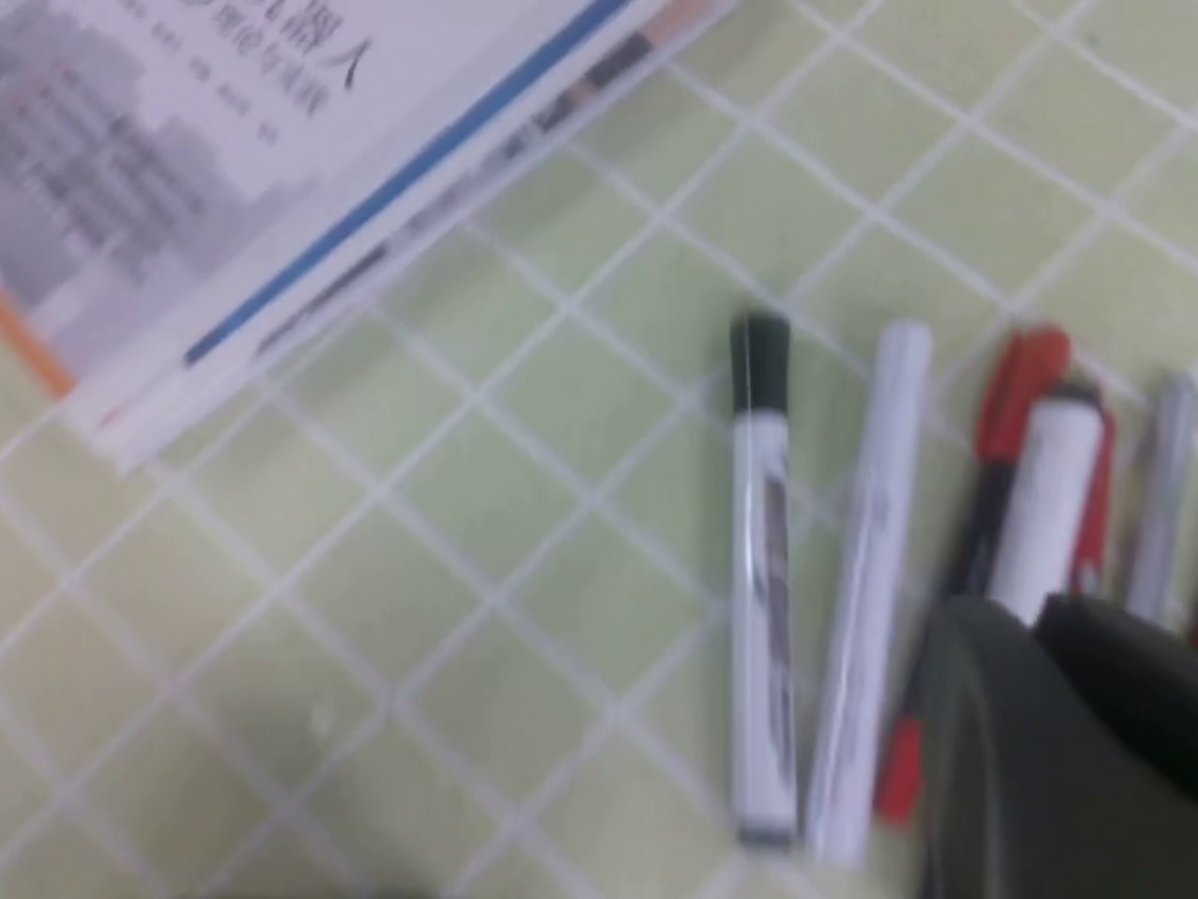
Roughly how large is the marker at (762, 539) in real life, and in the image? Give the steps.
Real size ~ 14.0 cm
Endpoints: (762, 313), (764, 843)
Size in pixels = sqrt((764 - 762)**2 + (843 - 313)**2) = 530 px
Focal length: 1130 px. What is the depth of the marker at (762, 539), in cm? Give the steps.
Distance from the camera = focal length * real size / size in pixels = 1130 * 14.0 / 530 = 29.8 cm
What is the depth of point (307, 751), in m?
0.306
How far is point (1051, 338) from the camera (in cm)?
30.3
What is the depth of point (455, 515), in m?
0.320
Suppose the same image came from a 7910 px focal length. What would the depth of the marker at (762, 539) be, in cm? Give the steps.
Distance from the camera = focal length * real size / size in pixels = 7910 * 14.0 / 530 = 208.9 cm
